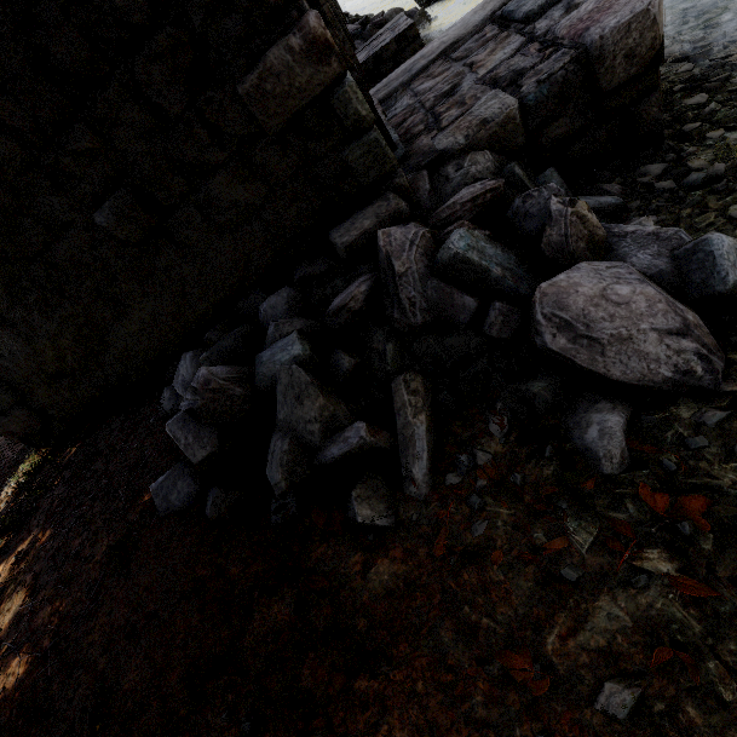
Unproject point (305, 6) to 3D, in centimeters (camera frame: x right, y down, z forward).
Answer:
(-42, -240, 261)

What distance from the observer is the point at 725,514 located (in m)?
1.54

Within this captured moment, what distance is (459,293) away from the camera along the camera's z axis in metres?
2.57

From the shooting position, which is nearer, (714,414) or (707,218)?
(714,414)

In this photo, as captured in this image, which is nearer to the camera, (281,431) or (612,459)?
(612,459)

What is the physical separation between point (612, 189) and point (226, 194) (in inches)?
133

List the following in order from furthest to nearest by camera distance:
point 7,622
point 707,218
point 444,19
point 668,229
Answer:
1. point 444,19
2. point 7,622
3. point 707,218
4. point 668,229

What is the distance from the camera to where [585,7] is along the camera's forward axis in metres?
3.58

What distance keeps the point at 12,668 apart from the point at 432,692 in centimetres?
305

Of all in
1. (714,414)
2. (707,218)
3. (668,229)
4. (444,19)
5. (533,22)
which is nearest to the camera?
(714,414)

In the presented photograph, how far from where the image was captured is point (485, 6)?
5.27 m

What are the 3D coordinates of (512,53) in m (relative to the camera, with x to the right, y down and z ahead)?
(1.48, -3.22, 3.99)

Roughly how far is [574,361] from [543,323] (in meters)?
0.26

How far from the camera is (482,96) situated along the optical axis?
151 inches

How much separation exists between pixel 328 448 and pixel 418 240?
63.0 inches

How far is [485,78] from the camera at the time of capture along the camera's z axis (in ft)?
13.2

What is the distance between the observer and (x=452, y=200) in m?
3.15

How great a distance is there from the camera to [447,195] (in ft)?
11.5

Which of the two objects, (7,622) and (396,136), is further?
(396,136)

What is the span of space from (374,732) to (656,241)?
309cm

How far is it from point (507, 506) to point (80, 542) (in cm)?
343

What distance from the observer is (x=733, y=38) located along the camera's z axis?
478 centimetres

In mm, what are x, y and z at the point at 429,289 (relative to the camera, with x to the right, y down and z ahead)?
(418, -540, 2668)
